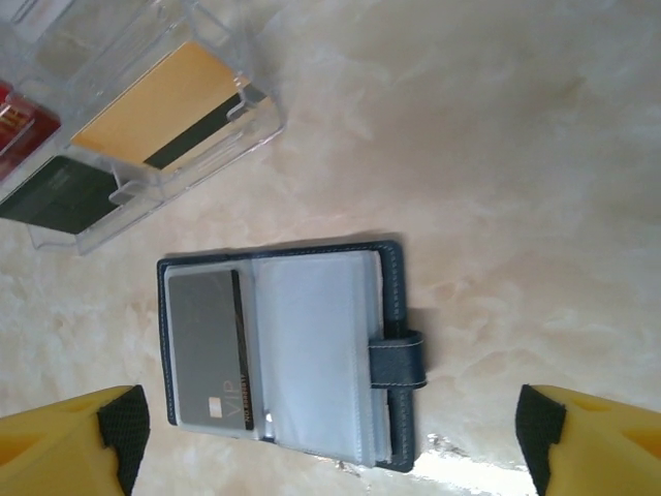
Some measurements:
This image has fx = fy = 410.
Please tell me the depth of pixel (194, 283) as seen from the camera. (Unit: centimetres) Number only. 23.2
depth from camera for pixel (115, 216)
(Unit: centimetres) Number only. 27.8
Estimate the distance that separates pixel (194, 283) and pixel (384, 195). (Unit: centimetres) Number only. 12.0
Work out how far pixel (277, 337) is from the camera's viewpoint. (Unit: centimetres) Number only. 20.4
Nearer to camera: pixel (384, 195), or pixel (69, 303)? pixel (384, 195)
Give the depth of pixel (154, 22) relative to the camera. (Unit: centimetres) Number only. 18.1
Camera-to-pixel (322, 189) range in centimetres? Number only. 20.4
